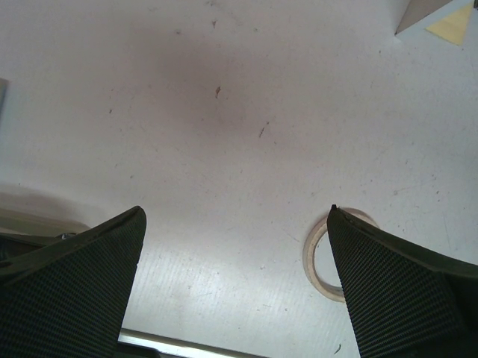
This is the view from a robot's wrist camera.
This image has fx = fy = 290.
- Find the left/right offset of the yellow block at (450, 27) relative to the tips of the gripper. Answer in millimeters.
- 235 mm to the right
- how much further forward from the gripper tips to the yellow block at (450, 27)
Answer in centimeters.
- 24.9 cm
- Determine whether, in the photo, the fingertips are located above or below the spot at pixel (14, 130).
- below
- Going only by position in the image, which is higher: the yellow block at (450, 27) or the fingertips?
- the yellow block at (450, 27)
